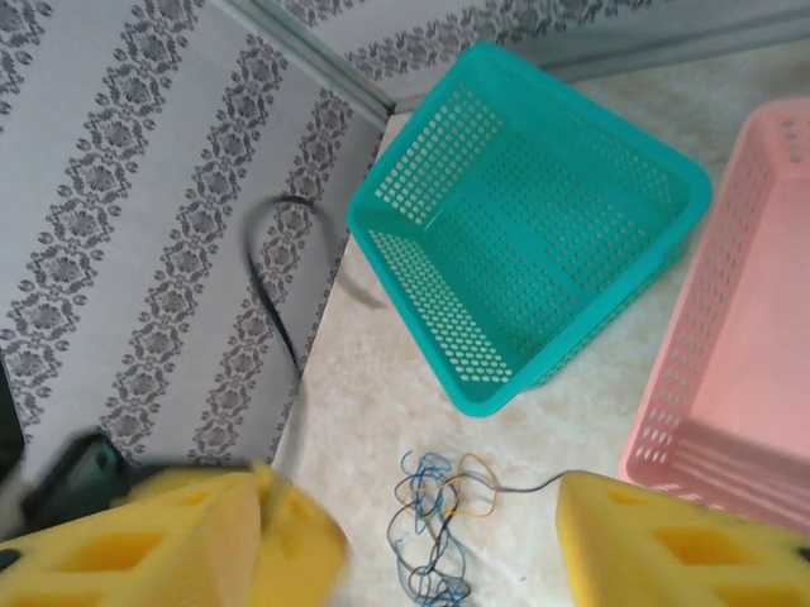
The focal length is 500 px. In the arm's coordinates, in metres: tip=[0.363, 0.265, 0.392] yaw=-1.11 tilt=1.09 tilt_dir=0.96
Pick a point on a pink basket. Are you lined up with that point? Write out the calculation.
Pink basket: at (722, 430)
Where the gripper would land if lowered straight down: (772, 524)
Error right in the image ≈ -0.014 m
Error up in the image ≈ 0.067 m
Image right, in the arm's axes = (cos(yaw), sin(yaw)) = (cos(-1.11), sin(-1.11)) = (0.445, -0.896)
Image up, in the arm's axes = (-sin(yaw), cos(yaw)) = (0.896, 0.445)
Move = error right · image right + error up · image up = -0.014 · (0.445, -0.896) + 0.067 · (0.896, 0.445) = (0.054, 0.042) m
Target = tip + move = (0.363, 0.265) + (0.054, 0.042) = (0.417, 0.307) m
Length of the move = √(0.054² + 0.042²) = 0.068 m
Lined up (within 0.02 m)? 0.068 ≥ 0.02, so no
